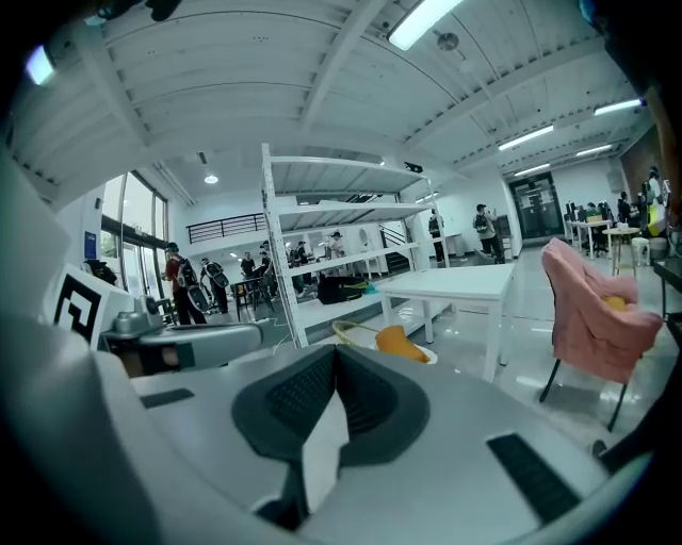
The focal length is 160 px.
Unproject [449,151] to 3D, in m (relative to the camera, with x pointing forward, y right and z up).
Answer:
(2.822, 2.556, 2.714)

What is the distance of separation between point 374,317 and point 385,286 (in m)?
1.039

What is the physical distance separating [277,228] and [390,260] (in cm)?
444.7

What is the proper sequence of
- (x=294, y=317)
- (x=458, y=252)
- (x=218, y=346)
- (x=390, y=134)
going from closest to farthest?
1. (x=218, y=346)
2. (x=294, y=317)
3. (x=390, y=134)
4. (x=458, y=252)

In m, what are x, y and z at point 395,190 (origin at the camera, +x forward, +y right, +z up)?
(2.238, 0.860, 1.191)

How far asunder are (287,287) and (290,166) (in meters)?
1.002

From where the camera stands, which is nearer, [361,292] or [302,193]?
[361,292]

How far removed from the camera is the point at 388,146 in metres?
2.355

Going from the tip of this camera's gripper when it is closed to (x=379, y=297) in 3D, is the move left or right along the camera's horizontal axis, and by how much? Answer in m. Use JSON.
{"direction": "right", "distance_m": 0.358}

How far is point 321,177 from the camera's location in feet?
4.931

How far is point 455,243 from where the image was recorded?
4.482m

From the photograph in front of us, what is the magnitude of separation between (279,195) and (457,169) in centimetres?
469.5

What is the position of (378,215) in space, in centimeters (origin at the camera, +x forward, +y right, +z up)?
(184.2, 47.1, 62.8)

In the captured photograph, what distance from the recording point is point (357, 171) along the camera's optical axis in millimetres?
1523

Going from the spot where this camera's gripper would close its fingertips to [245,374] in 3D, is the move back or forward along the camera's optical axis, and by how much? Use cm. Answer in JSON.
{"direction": "back", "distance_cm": 5.1}

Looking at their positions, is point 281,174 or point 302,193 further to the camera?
point 302,193

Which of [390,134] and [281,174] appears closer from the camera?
[281,174]

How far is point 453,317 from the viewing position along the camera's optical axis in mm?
1785

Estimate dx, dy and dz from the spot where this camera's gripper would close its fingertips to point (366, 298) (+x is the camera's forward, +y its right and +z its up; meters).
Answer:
(1.253, 0.236, -0.213)

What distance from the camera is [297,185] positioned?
157.8 centimetres

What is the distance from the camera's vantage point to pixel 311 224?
1656 millimetres

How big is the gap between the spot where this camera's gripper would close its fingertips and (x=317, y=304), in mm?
1406

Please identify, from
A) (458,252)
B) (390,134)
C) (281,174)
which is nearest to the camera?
(281,174)

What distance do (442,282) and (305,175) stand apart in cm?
146.1

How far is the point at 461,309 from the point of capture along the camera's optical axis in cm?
190.8

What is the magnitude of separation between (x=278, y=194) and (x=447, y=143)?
11.706 ft

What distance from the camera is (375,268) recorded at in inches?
192.04
